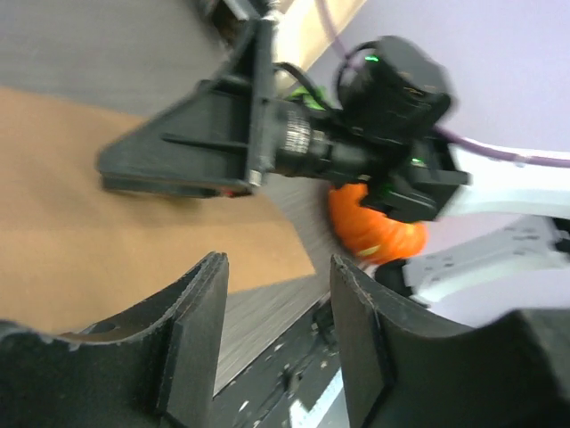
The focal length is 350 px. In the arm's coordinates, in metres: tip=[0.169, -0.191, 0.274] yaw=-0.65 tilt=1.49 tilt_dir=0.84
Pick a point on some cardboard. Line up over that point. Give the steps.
Cardboard: at (87, 251)
Spot straight below the gripper: (72, 353)
Error right in the picture ~ -0.044 m, ignoring height (the point only appears right of the landing spot because of the viewpoint)
Error up in the picture ~ 0.033 m
Picture right, in the arm's axes = (cos(yaw), sin(yaw)) = (cos(-0.65), sin(-0.65)) = (0.796, -0.605)
Picture up, in the arm's axes = (-sin(yaw), cos(yaw)) = (0.605, 0.796)
Move = error right * picture right + error up * picture up = -0.044 * (0.796, -0.605) + 0.033 * (0.605, 0.796) = (-0.015, 0.053) m
Goal = tip + move = (0.169, -0.191) + (-0.015, 0.053) = (0.154, -0.138) m
Distance to move = sqrt((-0.015)**2 + 0.053**2) = 0.055 m
Already lined up (within 0.02 m)? 0.055 >= 0.02, so no
